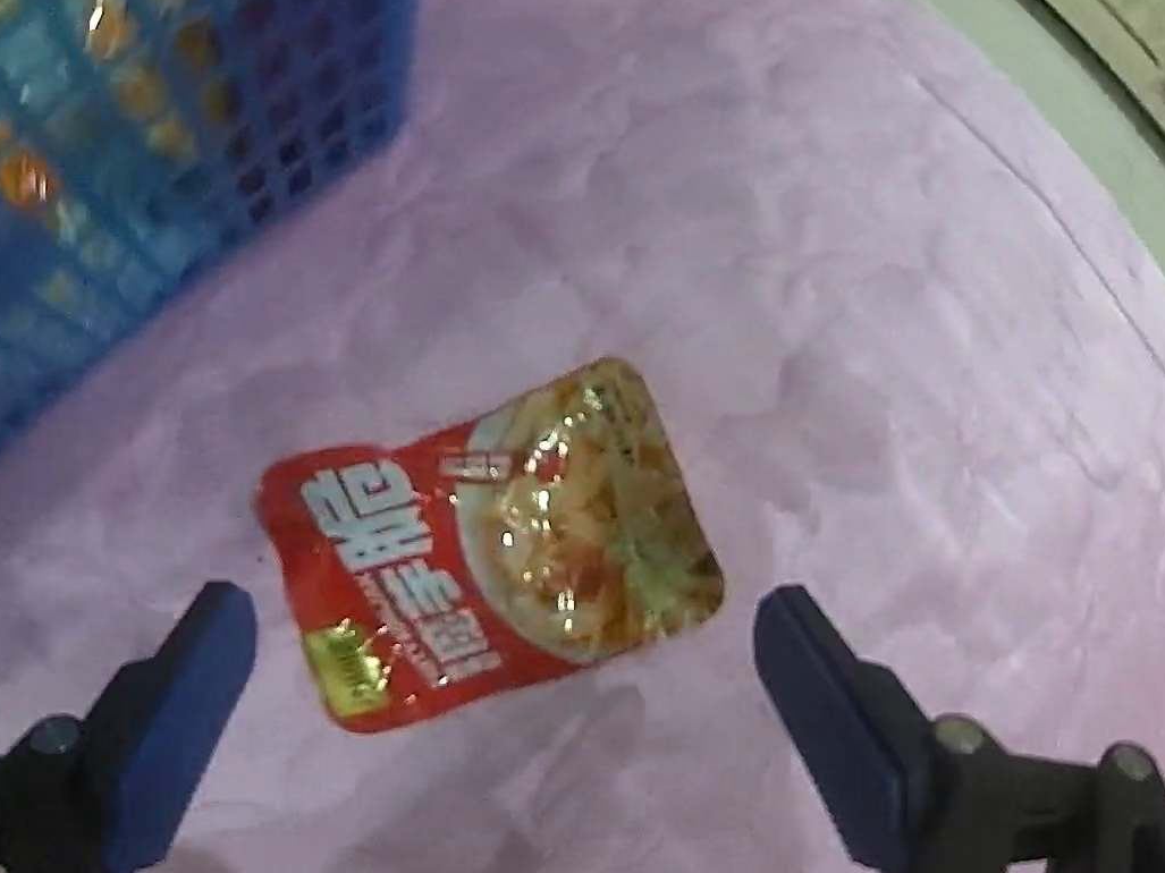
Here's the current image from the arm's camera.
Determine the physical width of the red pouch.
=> 0.059 m
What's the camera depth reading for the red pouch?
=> 0.145 m
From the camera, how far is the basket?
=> 0.084 m
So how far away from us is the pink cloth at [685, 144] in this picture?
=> 0.179 m
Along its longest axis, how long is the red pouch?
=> 0.090 m
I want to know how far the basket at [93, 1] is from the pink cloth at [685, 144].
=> 0.150 m
